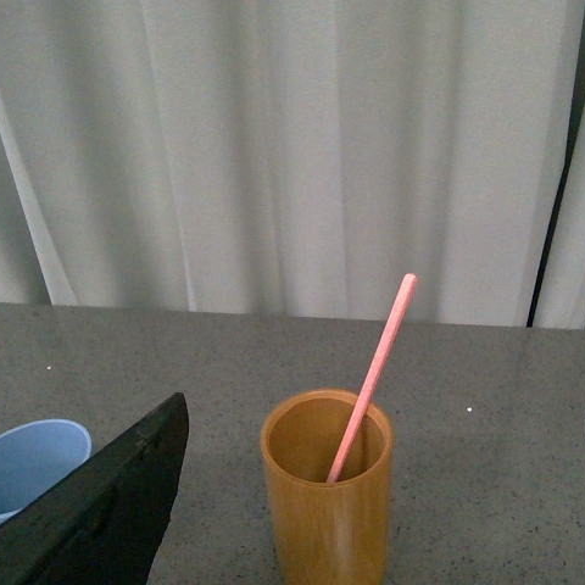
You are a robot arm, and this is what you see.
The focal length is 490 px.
How far vertically does the cup at 330,527 sit from the gripper's forward line, in the gripper's own frame? (Unit: meters)
Answer:
Target offset 0.182 meters down.
What's the remaining forward stroke to the pink chopstick at 408,283? (Unit: meters)
Answer:
That'd be 0.169 meters.
Please estimate how far the cup at 330,527 lies ahead of the gripper tips along its pointing axis. (Unit: meters)
Answer:
About 0.098 meters.
Is the cup at 330,527 on the gripper's right or left side?
Answer:
Left!
lateral offset of the pink chopstick at 408,283 from the gripper fingers? (Unit: meters)
Answer:
Something like 0.032 meters to the right.
